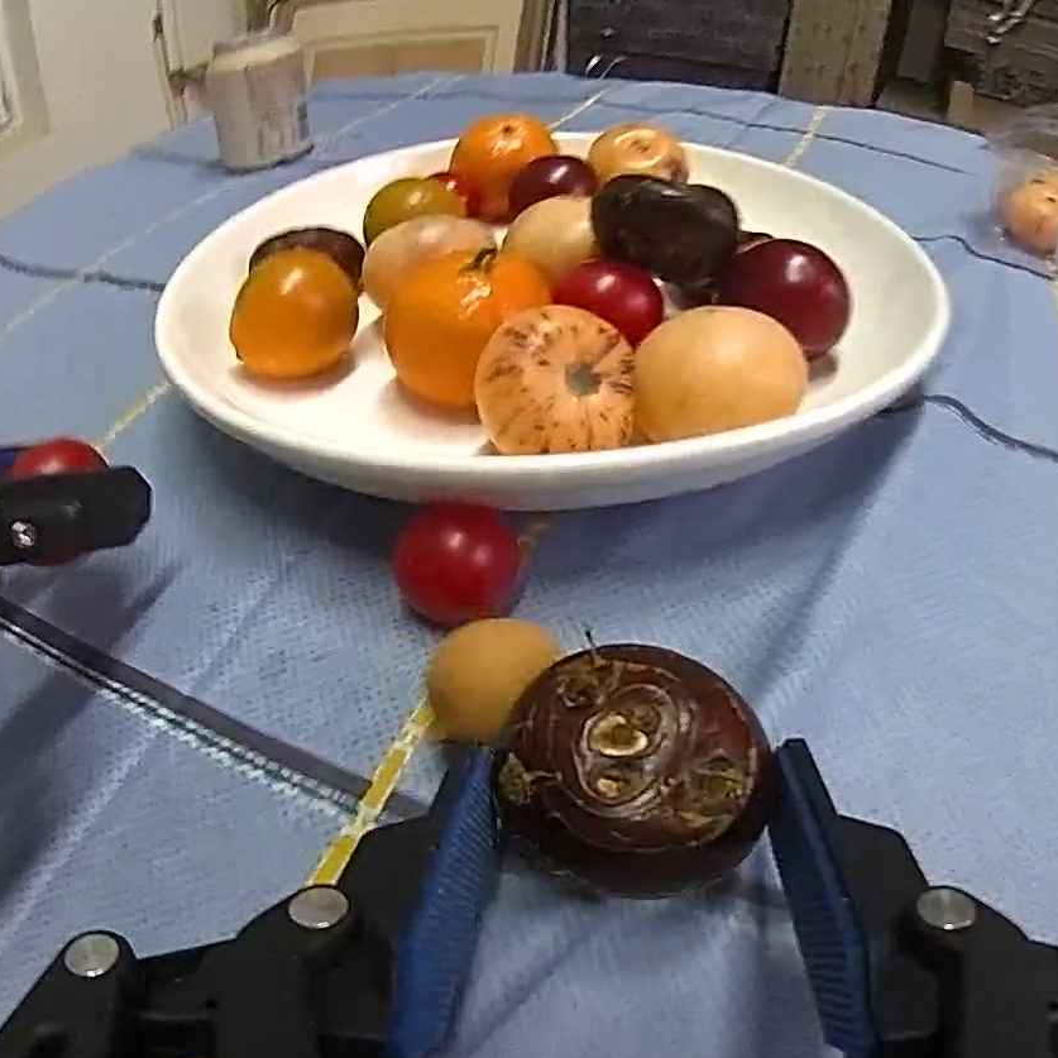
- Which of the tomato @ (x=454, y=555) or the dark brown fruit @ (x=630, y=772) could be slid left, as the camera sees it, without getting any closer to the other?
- The tomato
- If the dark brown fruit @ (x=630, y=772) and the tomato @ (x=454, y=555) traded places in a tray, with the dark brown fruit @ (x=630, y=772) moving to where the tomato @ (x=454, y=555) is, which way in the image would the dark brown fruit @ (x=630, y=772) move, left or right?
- Left
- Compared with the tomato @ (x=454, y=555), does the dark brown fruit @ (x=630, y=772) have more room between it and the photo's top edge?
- Yes
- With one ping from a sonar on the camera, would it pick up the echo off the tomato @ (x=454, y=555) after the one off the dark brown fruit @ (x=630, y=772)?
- Yes
